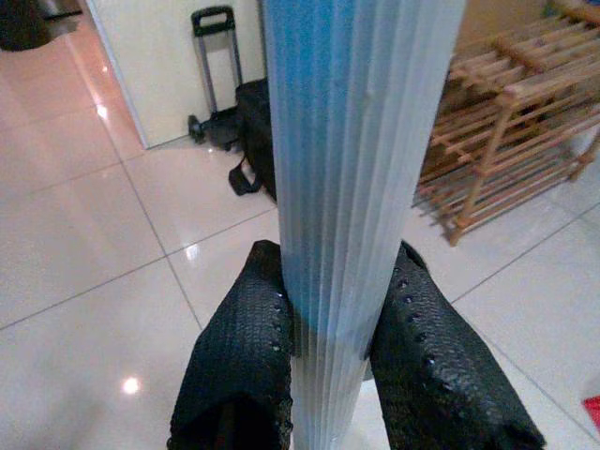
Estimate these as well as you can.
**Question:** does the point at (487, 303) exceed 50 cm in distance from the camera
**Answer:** yes

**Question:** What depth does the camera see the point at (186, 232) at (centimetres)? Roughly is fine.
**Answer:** about 106 cm

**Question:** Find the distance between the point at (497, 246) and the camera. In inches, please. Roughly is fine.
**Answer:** about 39 in

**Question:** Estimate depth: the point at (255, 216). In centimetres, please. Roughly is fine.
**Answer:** about 109 cm

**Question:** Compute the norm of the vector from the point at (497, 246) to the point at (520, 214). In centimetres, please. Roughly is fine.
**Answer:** about 15 cm

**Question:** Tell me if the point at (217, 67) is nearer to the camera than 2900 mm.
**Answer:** yes

